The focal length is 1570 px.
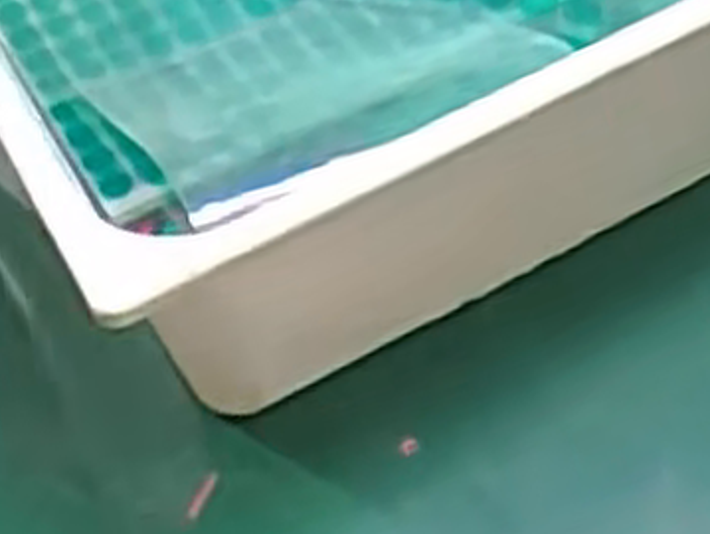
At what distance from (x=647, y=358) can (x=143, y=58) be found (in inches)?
7.85

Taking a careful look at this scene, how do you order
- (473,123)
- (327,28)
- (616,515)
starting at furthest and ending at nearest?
1. (327,28)
2. (616,515)
3. (473,123)

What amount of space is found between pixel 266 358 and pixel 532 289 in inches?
3.86

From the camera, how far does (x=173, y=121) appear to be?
518 mm

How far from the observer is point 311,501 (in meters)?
0.467

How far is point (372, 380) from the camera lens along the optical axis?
1.604 feet

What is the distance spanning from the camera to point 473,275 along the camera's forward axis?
18.86 inches

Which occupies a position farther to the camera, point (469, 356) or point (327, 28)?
point (327, 28)

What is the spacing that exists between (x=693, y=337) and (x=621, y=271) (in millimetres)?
34

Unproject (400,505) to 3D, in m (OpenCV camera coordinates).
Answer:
(0.013, 0.069, 0.462)

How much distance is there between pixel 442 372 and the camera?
48.8 cm

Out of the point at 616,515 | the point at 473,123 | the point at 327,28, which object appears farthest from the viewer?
the point at 327,28

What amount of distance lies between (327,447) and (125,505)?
62mm

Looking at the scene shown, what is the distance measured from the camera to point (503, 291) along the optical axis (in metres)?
0.502

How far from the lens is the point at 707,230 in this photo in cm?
51.1

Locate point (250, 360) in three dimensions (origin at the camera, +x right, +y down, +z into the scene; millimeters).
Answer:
(-30, 27, 452)

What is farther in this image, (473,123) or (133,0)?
(133,0)

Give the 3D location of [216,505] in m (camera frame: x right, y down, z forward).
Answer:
(-0.040, 0.069, 0.467)

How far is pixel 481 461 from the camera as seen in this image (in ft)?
1.533

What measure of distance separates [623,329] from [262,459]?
11.9 centimetres

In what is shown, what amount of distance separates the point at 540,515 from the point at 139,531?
116mm

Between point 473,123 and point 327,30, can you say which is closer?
point 473,123

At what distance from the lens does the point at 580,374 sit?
48.4 centimetres
